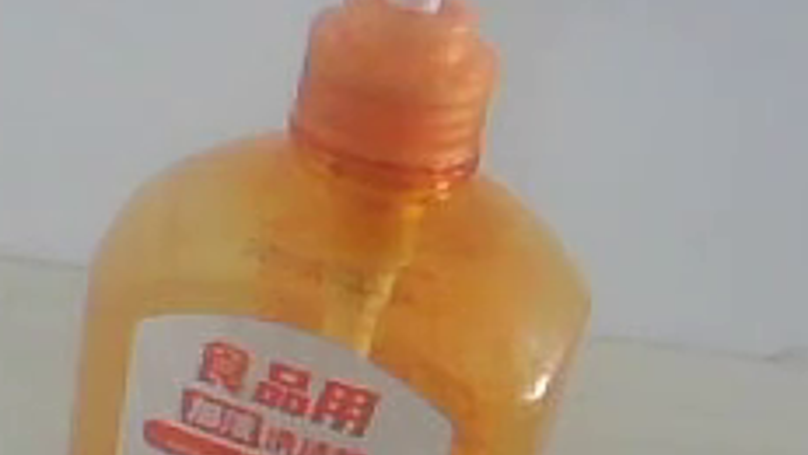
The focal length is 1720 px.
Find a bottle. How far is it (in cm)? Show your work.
Location: (334, 330)
Opposite edges: (86, 314), (539, 446)
Apparent size = sqrt((539 - 86)^2 + (446 - 314)^2) = 472 px
True size ≈ 8.8 cm
Depth = focal length * true size / apparent size = 1720 * 8.8 / 472 = 32.1 cm
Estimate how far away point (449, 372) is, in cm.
30.6
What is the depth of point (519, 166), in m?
0.716
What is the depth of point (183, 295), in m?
0.309
